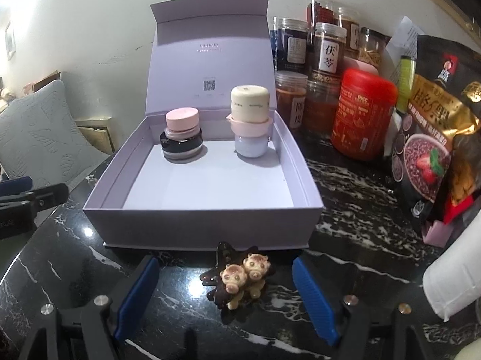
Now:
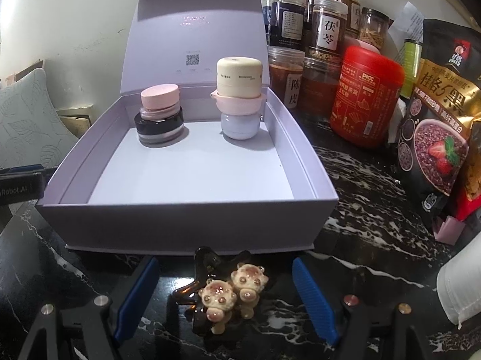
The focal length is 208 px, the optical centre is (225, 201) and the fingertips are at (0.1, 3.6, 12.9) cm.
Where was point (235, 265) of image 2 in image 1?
[246, 255]
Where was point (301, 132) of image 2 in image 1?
[299, 151]
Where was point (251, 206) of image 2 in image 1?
[256, 212]
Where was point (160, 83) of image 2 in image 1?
[181, 106]
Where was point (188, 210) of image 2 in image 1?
[207, 215]
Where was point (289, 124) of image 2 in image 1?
[291, 144]
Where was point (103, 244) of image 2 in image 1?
[140, 241]
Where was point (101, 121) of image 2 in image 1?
[132, 139]
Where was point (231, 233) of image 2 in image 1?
[243, 232]
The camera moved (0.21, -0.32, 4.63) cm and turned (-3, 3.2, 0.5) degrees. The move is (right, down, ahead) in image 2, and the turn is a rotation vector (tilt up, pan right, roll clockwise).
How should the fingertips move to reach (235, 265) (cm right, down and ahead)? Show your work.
Match in image 1: (246, 255)
Lens distortion: small
Without the rotation = (246, 255) rotated by (3, -3.2, -0.5) degrees = (235, 243)
Shift in y = 243 - 265 = -22 px
Pixels from centre = 243 - 201 = 42 px
Depth = (focal length · move down - pixels from centre · move ahead) / shift = (208 · (-0.32) - 42 · 4.63) / (-22) = (-66.56 - 194.46) / (-22) = -261.02 / (-22) = 11.9 cm
Right of the camera = (x - centre x) · depth / focal length = (235 - 225) · 11.9 / 208 = 0.6 cm
Down from the camera = (y - centre y) · depth / focal length = (265 - 201) · 11.9 / 208 = 3.7 cm
From the fingertips = (right, down, depth) - fingertips = (0.6, 3.7, 11.9) - (0.1, 3.6, 12.9) = (0.5, 0.1, -1.0) cm
Is that point where the fingertips would close? yes
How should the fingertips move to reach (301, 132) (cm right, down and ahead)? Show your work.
Match in image 1: (299, 151)
Lens distortion: too large to triangulate
Depth by eye ≈ 16.8 cm
Right of the camera ≈ 6.7 cm
Down from the camera ≈ -6.2 cm
From the fingertips = (right, down, depth) - fingertips = (6.7, -6.2, 16.8) - (0.1, 3.6, 12.9) = (6.6, -9.8, 3.9) cm
Is that point where the fingertips would close? no
